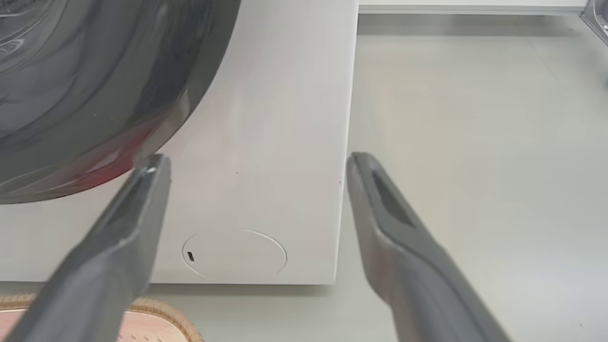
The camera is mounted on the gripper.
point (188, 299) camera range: 55 cm
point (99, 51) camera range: 30 cm
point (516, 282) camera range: 56 cm
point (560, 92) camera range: 84 cm
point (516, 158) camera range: 72 cm
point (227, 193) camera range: 42 cm
